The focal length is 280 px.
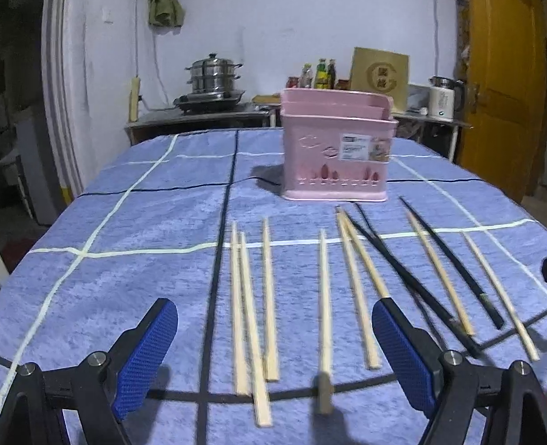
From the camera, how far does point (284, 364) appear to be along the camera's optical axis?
0.156m

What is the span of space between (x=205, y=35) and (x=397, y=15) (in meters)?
1.244

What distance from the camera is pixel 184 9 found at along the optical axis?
1296 mm

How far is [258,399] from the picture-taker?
132mm

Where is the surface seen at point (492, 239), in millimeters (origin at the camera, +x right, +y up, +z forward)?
(280, -21, 269)

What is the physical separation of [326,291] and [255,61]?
1657 mm

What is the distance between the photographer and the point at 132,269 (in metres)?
0.230

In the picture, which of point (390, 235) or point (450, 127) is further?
point (450, 127)

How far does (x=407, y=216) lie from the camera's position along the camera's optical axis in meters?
0.313

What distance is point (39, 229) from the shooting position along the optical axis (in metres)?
1.478

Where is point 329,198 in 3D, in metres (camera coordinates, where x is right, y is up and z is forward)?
(0.073, 0.031, 0.352)

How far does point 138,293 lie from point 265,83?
5.367 feet

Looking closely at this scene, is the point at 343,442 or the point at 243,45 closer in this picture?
the point at 343,442

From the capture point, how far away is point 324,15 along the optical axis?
1320 mm

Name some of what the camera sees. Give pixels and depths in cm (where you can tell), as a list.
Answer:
- steel steamer pot (214,75): 125.0 cm
- orange door (503,82)
- kettle (442,98): 112.4 cm
- pink utensil basket (335,152): 32.6 cm
- blue cloth (122,261): 24.0 cm

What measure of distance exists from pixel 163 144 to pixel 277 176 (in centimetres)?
35.1

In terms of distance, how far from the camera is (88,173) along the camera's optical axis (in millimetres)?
1015

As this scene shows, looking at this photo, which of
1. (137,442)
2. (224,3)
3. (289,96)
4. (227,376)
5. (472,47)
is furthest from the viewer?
(224,3)
